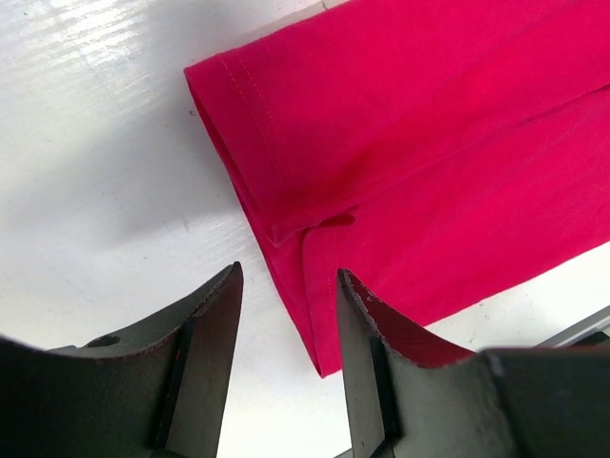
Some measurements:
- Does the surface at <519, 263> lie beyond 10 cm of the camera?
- Yes.
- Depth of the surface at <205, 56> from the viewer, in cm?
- Roughly 14.9 cm.
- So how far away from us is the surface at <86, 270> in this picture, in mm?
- Roughly 176 mm.
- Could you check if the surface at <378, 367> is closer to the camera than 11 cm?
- Yes.
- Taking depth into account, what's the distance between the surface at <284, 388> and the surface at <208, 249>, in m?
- Roughly 0.126 m.
